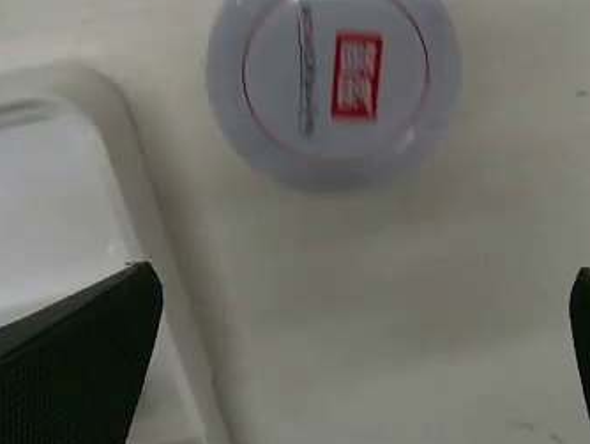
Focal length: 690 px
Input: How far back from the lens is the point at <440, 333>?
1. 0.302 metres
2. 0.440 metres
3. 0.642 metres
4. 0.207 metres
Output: 1
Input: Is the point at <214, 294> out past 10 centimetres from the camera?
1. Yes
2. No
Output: 1
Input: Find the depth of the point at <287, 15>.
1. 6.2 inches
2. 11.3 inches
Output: 1
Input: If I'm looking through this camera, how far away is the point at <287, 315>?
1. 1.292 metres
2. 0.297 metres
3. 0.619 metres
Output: 2
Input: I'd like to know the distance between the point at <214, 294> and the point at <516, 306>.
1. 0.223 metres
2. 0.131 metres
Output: 2
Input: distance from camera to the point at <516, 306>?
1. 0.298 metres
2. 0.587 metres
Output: 1
